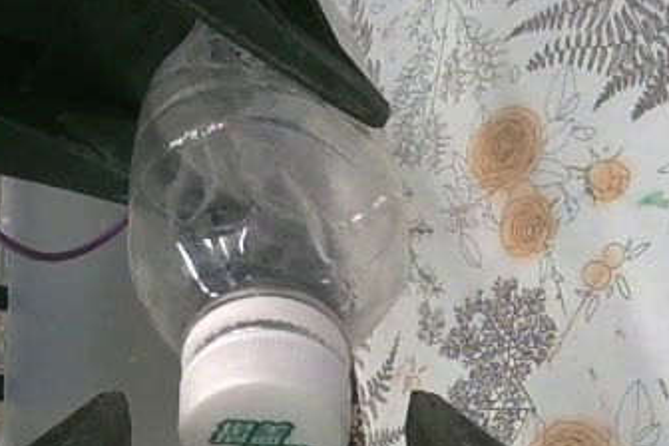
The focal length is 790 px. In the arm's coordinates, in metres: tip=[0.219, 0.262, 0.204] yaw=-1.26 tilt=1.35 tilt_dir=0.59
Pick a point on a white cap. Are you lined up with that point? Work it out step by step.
White cap: at (263, 409)
Going straight down, the gripper lands at: (268, 408)
Error right in the picture ≈ 0.016 m
Error up in the picture ≈ -0.005 m
Picture right, in the arm's axes = (cos(yaw), sin(yaw)) = (cos(-1.26), sin(-1.26)) = (0.306, -0.952)
Picture up, in the arm's axes = (-sin(yaw), cos(yaw)) = (0.952, 0.306)
Move = error right × picture right + error up × picture up = 0.016 × (0.306, -0.952) + (-0.005) × (0.952, 0.306) = (0.000, -0.017) m
Goal = tip + move = (0.219, 0.262) + (0.000, -0.017) = (0.219, 0.245) m
Distance to move = √(0.000² + (-0.017)²) = 0.017 m
Lined up (within 0.02 m)? 0.017 < 0.02, so yes
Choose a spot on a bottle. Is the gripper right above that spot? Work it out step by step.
Bottle: at (267, 227)
Going straight down, the gripper lands at: (268, 408)
Error right in the picture ≈ 0.007 m
Error up in the picture ≈ 0.032 m
Picture right, in the arm's axes = (cos(yaw), sin(yaw)) = (cos(-1.26), sin(-1.26)) = (0.306, -0.952)
Picture up, in the arm's axes = (-sin(yaw), cos(yaw)) = (0.952, 0.306)
Move = error right × picture right + error up × picture up = 0.007 × (0.306, -0.952) + 0.032 × (0.952, 0.306) = (0.033, 0.003) m
Goal = tip + move = (0.219, 0.262) + (0.033, 0.003) = (0.252, 0.265) m
Distance to move = √(0.033² + 0.003²) = 0.033 m
Lined up (within 0.02 m)? 0.033 ≥ 0.02, so no
